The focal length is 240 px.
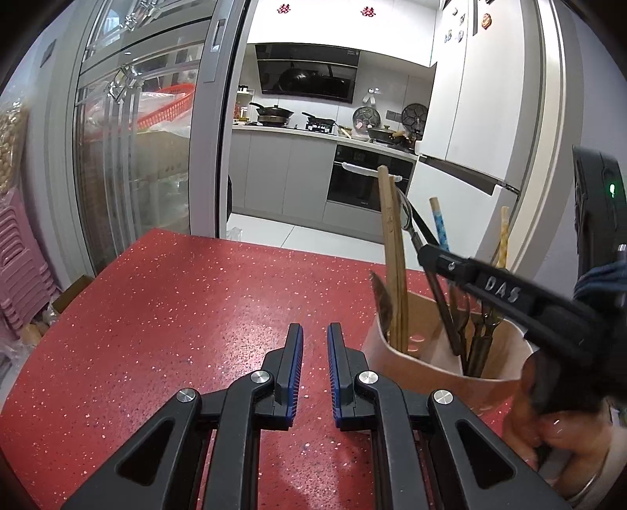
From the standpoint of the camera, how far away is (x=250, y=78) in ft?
5.645

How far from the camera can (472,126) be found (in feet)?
1.771

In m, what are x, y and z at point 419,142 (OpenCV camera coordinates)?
(0.766, -0.929, 1.493)

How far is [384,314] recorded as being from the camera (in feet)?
0.495

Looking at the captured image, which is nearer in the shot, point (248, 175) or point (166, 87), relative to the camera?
point (166, 87)

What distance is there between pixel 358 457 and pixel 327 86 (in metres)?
2.381

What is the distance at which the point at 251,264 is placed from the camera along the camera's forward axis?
1.381 feet

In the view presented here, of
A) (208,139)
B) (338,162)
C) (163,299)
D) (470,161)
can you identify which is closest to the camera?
(163,299)

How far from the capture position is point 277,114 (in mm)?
1687

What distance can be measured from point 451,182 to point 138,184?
976 millimetres

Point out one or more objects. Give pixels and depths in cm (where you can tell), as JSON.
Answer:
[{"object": "yellow-patterned handle", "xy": [502, 235], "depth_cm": 17.6}, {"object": "beige utensil holder", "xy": [415, 365], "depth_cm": 12.7}, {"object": "blue-patterned handle", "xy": [441, 228], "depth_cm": 18.3}, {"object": "red table", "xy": [196, 314], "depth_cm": 29.5}, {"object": "glass sliding door", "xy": [129, 157]}, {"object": "holder stand wooden chopsticks", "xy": [392, 267], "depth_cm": 17.7}]

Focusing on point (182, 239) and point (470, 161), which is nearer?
point (182, 239)

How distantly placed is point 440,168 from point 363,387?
0.993 metres

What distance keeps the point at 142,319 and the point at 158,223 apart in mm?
429

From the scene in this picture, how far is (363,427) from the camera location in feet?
0.210

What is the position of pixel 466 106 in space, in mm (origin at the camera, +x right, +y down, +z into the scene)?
(517, -555, 567)

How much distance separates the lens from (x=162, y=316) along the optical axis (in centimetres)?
27.6

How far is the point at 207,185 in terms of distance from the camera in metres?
0.432
